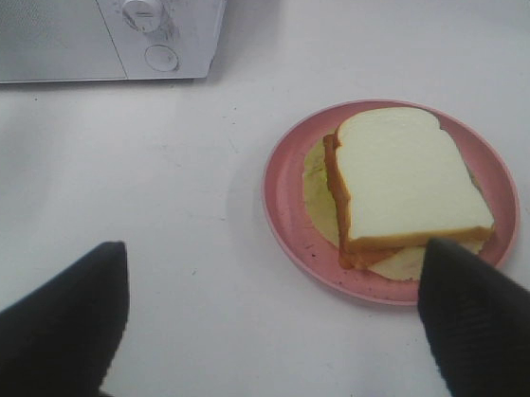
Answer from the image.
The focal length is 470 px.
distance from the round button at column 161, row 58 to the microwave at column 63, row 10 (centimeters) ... 10.3
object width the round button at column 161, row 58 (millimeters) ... 35
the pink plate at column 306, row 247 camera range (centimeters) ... 39.5
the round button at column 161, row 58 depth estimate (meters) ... 0.510
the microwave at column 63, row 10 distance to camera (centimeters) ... 47.3
